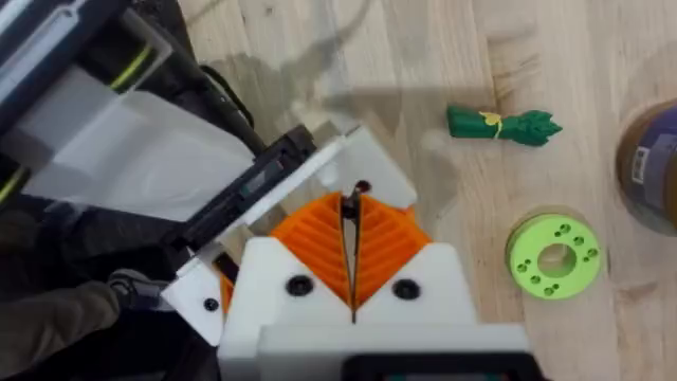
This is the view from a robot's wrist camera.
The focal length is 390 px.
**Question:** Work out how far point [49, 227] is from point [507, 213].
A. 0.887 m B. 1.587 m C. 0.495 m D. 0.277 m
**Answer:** B

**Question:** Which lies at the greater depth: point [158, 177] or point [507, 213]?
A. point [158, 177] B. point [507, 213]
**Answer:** B

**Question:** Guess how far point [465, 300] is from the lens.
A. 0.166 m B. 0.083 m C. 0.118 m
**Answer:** C

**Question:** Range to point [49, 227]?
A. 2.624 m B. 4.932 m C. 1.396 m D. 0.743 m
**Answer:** C

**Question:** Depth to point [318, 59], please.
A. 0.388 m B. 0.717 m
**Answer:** A

